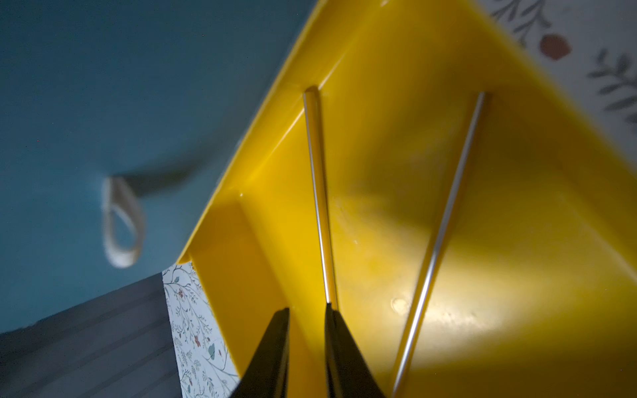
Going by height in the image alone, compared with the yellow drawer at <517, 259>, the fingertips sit lower.
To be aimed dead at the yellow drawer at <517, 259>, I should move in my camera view up.
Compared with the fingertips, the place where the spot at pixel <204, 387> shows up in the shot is lower.
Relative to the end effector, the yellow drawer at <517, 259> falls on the right.
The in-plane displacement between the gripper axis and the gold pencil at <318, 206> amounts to 0.5 centimetres to the right and 1.5 centimetres up.
